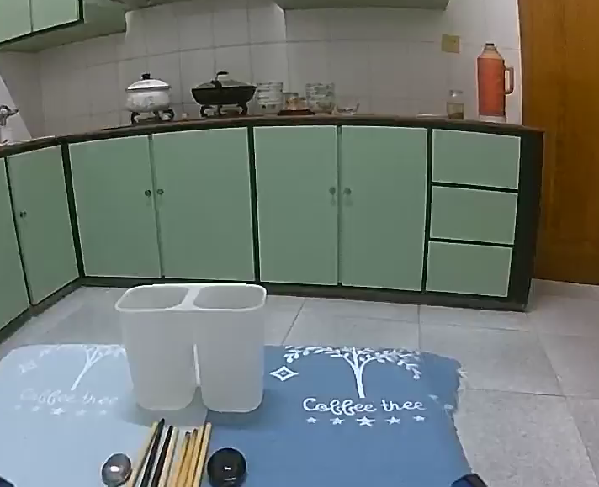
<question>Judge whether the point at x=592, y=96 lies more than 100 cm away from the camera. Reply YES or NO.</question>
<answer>YES</answer>
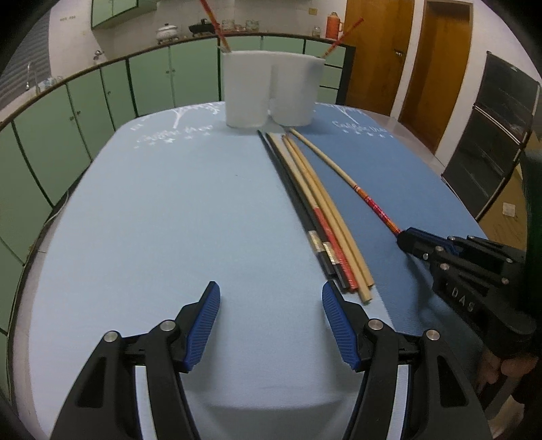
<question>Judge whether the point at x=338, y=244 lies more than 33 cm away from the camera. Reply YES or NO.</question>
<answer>NO</answer>
